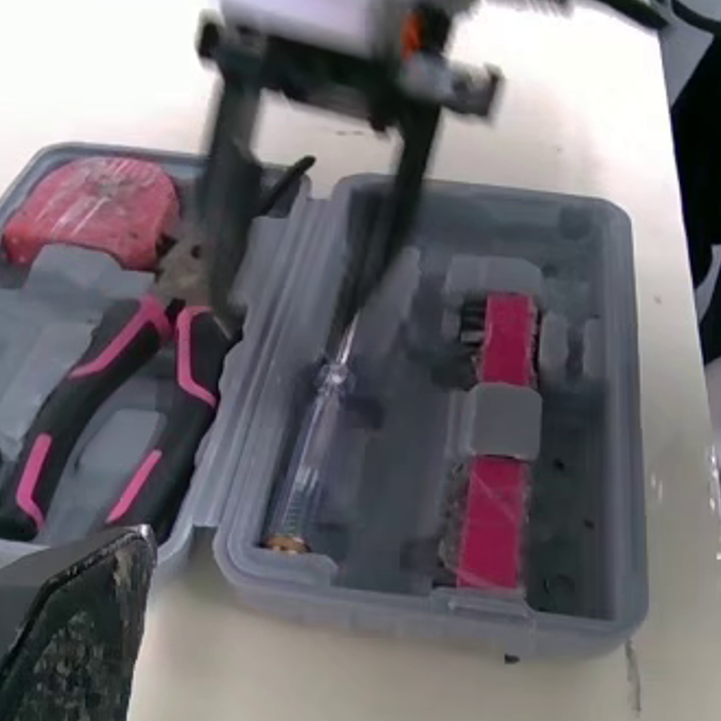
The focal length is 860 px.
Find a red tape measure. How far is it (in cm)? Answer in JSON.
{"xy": [95, 206], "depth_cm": 32.3}
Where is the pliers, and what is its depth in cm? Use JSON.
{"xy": [68, 414], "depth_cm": 25.9}
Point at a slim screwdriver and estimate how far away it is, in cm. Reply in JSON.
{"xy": [324, 431], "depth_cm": 26.9}
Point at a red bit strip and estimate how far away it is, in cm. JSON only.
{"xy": [499, 464], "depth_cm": 25.4}
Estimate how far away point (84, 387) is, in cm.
26.5
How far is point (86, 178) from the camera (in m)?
0.334
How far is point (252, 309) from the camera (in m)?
0.291
